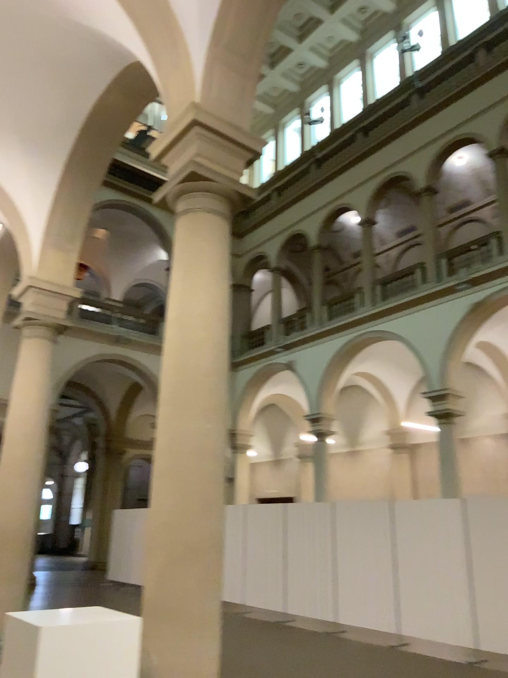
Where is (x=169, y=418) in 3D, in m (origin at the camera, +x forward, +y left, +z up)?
(3.97, 0.60, -0.57)

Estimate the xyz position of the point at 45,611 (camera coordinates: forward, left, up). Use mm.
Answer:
(3240, 1200, -1568)

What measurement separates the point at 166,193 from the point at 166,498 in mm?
2447

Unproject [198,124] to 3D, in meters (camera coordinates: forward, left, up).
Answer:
(4.78, 0.48, 1.79)

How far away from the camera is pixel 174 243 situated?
4484mm

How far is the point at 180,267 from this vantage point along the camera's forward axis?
4.39 m

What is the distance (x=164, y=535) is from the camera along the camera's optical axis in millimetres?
3705

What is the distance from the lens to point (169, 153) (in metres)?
4.85

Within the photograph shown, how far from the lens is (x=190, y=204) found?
14.9 ft

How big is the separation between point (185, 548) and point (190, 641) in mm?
554

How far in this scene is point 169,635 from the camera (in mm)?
3541

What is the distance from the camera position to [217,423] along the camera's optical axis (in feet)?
13.4

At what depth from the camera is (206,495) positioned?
384 centimetres

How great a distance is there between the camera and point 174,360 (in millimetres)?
4121
